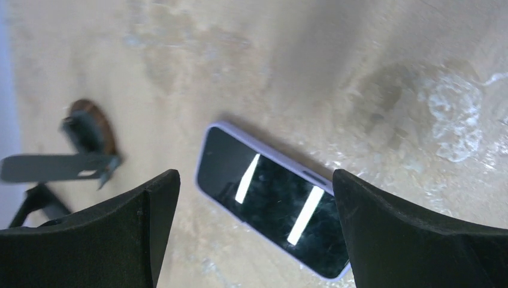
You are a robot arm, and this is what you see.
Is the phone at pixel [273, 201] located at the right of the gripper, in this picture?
yep
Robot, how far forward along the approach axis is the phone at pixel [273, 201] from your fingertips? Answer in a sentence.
The forward distance from the fingertips along the approach axis to the phone at pixel [273, 201] is 0.5 in.
